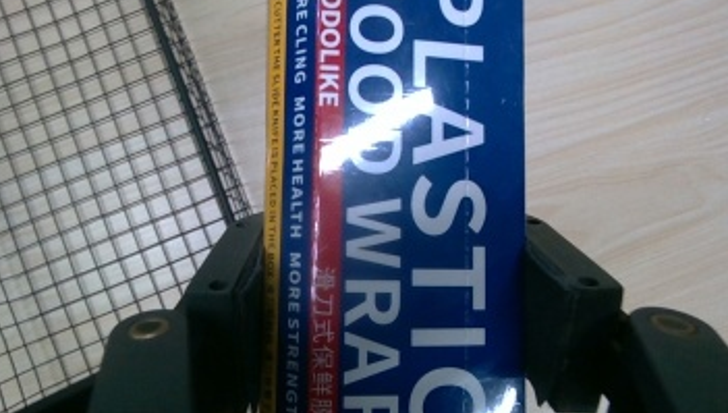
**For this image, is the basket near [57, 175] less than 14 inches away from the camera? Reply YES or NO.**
YES

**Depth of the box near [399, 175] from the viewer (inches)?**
3.3

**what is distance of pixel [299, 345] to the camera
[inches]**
3.1

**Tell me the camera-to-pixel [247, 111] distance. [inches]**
10.2

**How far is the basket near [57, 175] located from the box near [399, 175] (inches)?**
9.6

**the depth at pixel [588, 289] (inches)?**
2.7

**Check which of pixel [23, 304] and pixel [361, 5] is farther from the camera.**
pixel [23, 304]

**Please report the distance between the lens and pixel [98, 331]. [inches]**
9.7

